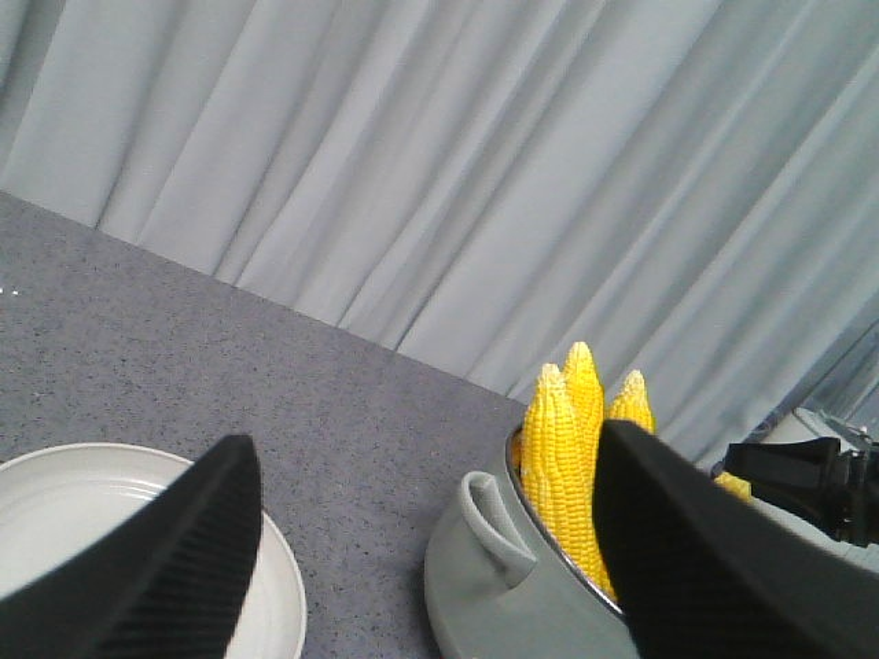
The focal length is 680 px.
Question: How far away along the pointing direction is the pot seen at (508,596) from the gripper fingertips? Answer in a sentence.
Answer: Along the gripper's pointing direction, the pot seen at (508,596) lies ahead of the fingertips by 0.214m.

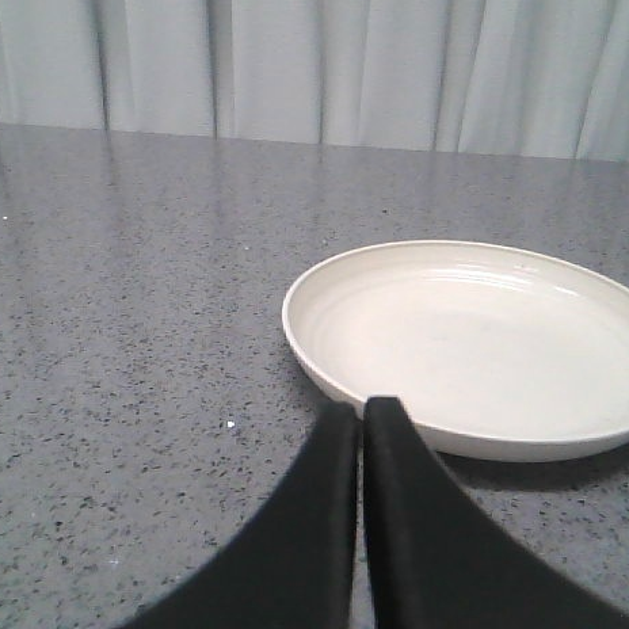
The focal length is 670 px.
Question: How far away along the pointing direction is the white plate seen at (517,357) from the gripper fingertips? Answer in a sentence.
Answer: Along the gripper's pointing direction, the white plate seen at (517,357) lies ahead of the fingertips by 0.201m.

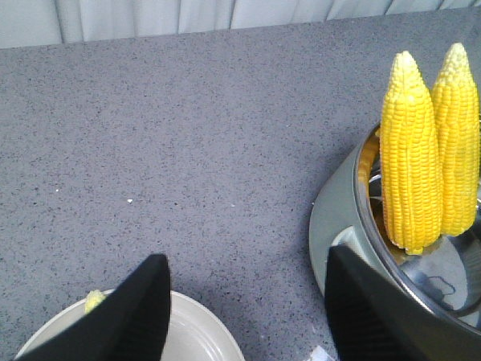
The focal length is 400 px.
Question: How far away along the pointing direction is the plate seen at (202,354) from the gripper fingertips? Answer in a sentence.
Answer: Along the gripper's pointing direction, the plate seen at (202,354) lies ahead of the fingertips by 0.165m.

